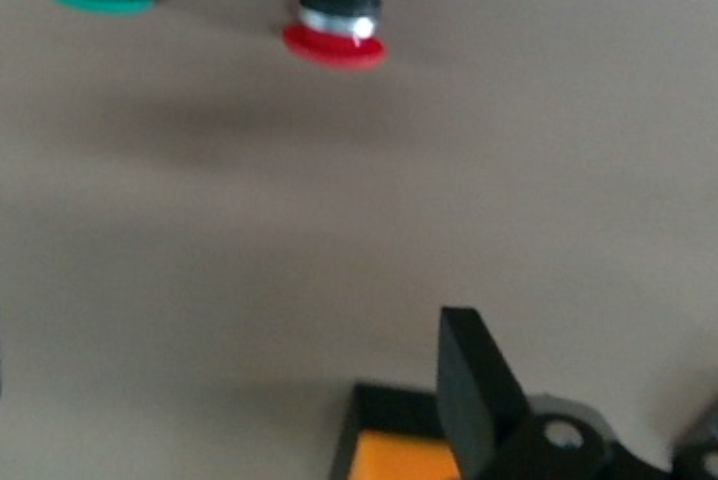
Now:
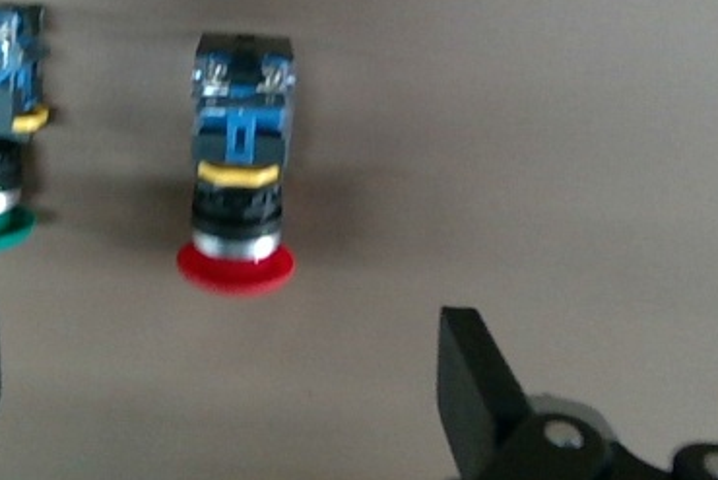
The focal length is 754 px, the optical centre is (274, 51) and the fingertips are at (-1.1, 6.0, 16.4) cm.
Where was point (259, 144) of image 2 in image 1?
out of view
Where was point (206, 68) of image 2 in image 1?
out of view
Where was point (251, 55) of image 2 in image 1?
out of view
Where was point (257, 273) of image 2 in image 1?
[354, 49]
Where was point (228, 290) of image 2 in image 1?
[327, 61]
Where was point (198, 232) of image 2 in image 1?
[306, 9]
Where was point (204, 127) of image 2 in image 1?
out of view
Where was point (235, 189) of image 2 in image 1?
out of view
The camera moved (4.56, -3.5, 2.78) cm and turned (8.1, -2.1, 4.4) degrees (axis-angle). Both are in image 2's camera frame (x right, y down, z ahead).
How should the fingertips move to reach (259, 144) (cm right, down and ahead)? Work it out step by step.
Same point in image 1: out of view, so can't triangulate
Estimated depth ≈ 22.2 cm
Right of the camera = (x - centre x) · depth / focal length = (259 - 274) · 22.2 / 754 = -0.4 cm
Down from the camera = (y - centre y) · depth / focal length = (144 - 51) · 22.2 / 754 = 2.7 cm
From the fingertips = (right, down, depth) - fingertips = (-0.4, 2.7, 22.2) - (-1.1, 6.0, 16.4) = (0.7, -3.3, 5.8) cm
Is that point where the fingertips would close? no
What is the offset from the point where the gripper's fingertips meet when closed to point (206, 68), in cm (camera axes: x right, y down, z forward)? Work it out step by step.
Same point in image 1: out of view, so can't triangulate
Estimated depth ≈ 21.9 cm
Right of the camera = (x - centre x) · depth / focal length = (206 - 274) · 21.9 / 754 = -2.0 cm
Down from the camera = (y - centre y) · depth / focal length = (68 - 51) · 21.9 / 754 = 0.5 cm
From the fingertips = (right, down, depth) - fingertips = (-2.0, 0.5, 21.9) - (-1.1, 6.0, 16.4) = (-0.9, -5.5, 5.5) cm
Is that point where the fingertips would close? no
